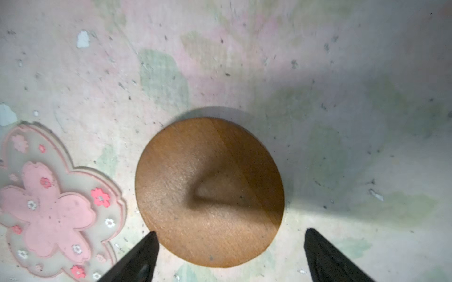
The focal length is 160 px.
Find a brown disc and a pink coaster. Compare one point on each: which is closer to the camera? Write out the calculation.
Brown disc: pixel (209, 183), depth ≈ 11.0 cm
Pink coaster: pixel (63, 206), depth ≈ 14.5 cm
Comparison: 11.0 < 14.5
Closer to the camera: brown disc
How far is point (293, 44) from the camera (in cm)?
9.5
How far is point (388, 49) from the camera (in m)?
0.090
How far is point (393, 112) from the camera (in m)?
0.095
